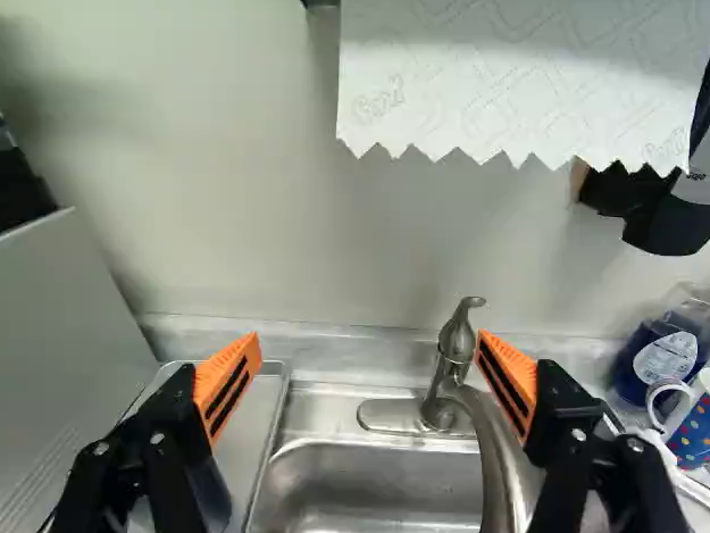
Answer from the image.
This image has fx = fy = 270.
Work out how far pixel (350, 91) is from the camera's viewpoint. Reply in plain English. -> I'd say 14.8 cm.
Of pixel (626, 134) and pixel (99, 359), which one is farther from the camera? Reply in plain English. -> Pixel (99, 359) is further away.
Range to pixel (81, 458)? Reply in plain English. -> The depth is 9.6 cm.
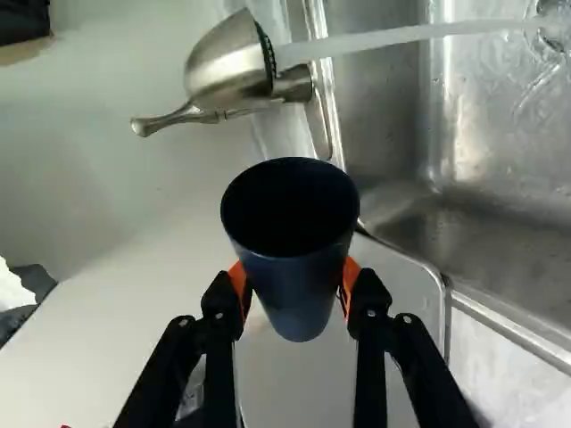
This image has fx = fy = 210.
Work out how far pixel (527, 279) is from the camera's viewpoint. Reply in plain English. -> I'd say 23.0 cm.
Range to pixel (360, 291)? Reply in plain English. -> The depth is 13.8 cm.
